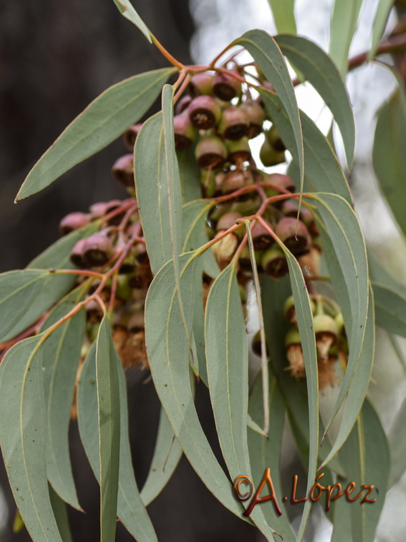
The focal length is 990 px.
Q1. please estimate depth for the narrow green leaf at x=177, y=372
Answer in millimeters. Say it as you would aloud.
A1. three hundred fifteen millimetres

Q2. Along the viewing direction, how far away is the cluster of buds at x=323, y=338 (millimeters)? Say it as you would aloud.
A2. three hundred sixty-nine millimetres

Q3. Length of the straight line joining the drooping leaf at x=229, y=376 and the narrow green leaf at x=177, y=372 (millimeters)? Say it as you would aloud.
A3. seventeen millimetres

